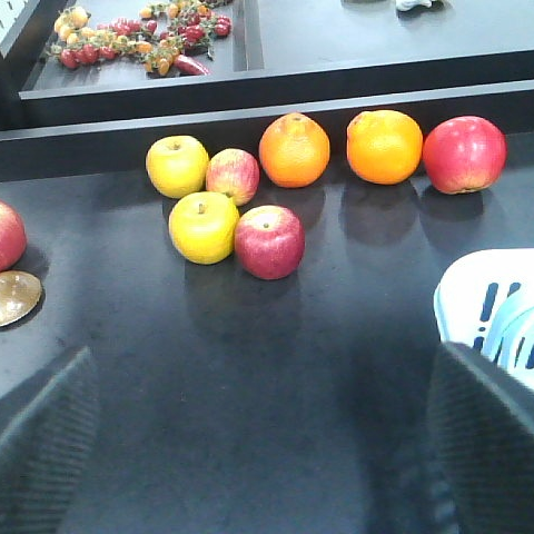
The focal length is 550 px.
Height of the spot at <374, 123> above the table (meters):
0.084
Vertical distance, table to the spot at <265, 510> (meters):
0.000
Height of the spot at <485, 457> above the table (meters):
0.362
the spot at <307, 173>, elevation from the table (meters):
0.032
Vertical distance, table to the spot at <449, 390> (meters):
0.356
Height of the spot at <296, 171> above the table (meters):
0.039
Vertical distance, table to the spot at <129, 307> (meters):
0.000
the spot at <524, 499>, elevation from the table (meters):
0.369
